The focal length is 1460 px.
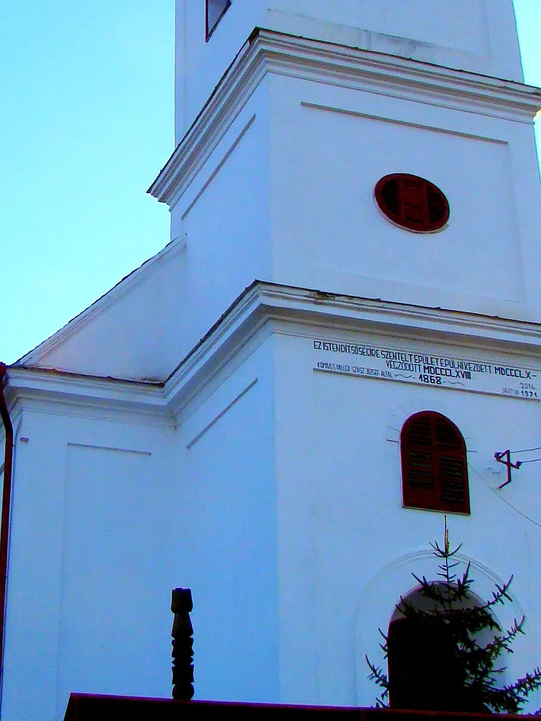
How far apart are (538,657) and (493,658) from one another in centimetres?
129

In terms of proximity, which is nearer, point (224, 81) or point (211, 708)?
point (211, 708)

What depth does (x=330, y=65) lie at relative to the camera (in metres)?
18.3

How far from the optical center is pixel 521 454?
16.7m

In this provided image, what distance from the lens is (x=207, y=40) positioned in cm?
2100

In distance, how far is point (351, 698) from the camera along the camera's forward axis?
48.5 ft

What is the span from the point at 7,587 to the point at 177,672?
5134 mm

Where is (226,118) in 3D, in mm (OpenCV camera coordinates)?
(-578, -3191, 19160)

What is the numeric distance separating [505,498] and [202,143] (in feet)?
21.7

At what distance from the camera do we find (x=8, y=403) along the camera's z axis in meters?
18.2

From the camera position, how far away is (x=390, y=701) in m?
14.5

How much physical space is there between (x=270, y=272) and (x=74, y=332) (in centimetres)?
335

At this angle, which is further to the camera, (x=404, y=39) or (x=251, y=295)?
(x=404, y=39)

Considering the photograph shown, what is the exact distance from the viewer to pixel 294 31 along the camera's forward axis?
18384 millimetres

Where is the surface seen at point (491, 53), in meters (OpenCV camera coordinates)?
(2.95, -4.10, 19.67)

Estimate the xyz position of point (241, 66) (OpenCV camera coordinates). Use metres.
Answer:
(-0.36, -3.71, 18.35)

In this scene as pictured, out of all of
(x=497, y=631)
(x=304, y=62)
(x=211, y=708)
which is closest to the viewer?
(x=211, y=708)

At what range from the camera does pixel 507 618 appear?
1576 centimetres

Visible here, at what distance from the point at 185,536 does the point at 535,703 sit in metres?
4.60

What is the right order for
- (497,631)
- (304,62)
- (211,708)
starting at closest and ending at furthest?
1. (211,708)
2. (497,631)
3. (304,62)

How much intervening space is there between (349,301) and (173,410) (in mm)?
3308

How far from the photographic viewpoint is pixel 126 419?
1845cm

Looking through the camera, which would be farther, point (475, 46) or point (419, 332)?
point (475, 46)
